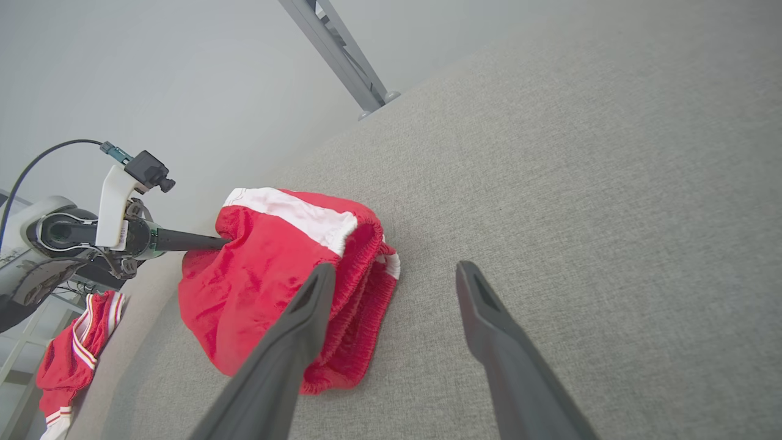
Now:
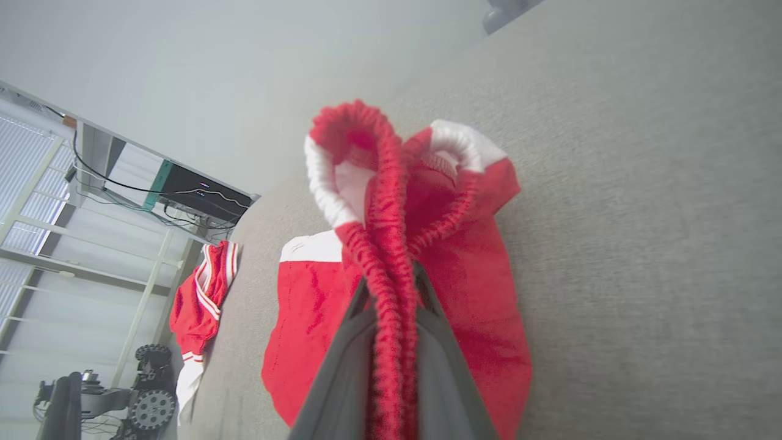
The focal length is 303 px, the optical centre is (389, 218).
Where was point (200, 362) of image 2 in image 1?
[68, 414]
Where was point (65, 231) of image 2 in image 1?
out of view
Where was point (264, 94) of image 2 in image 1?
[173, 157]
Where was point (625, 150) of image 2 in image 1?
[381, 192]
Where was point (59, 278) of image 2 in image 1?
out of view
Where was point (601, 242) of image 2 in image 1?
hidden
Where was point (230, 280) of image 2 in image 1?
[111, 328]
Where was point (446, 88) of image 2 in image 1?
[312, 158]
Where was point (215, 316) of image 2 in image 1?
[90, 366]
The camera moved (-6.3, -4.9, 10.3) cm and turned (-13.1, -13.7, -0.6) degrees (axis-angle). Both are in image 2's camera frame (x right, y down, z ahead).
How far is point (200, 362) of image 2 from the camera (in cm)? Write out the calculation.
Same point in image 1: (68, 414)
Lens distortion: too large to triangulate
Depth by eye ≈ 45.4 cm
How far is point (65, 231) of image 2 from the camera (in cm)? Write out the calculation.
Same point in image 1: out of view, so can't triangulate
Depth by eye ≈ 169.4 cm
